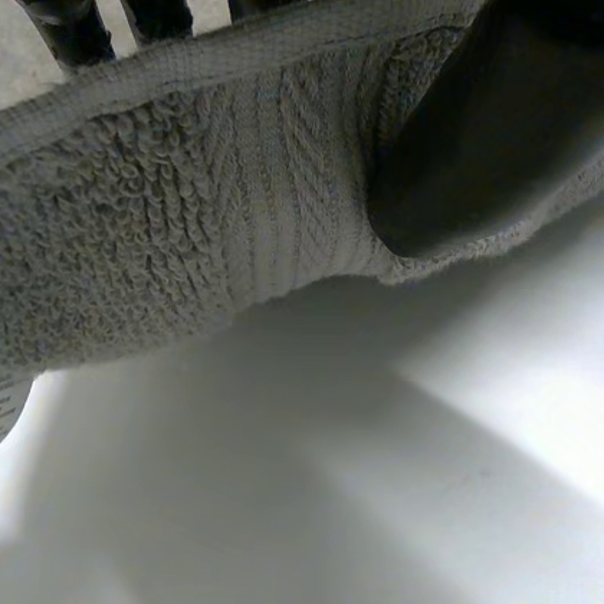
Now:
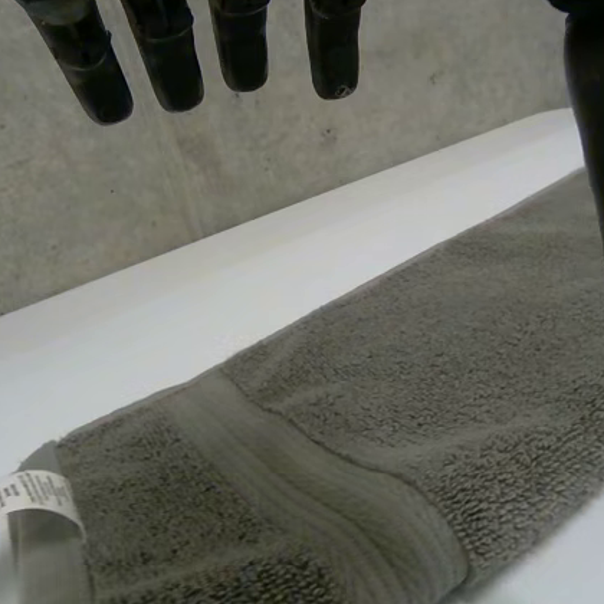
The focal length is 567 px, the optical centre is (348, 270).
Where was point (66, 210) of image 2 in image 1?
out of view
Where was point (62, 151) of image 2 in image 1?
out of view
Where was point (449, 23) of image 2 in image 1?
out of view
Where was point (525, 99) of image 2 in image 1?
out of view
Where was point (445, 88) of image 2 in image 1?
out of view
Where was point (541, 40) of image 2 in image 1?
out of view
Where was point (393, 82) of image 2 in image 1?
out of view
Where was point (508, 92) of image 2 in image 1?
out of view
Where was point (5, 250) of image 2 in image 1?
out of view
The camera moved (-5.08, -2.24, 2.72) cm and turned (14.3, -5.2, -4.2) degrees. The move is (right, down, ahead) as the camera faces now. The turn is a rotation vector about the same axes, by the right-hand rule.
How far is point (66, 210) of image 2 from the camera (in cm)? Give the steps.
Match in image 1: out of view, so can't triangulate
Estimated depth ≈ 61.5 cm
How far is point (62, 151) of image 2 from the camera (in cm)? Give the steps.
Match in image 1: out of view, so can't triangulate
Estimated depth ≈ 60.3 cm
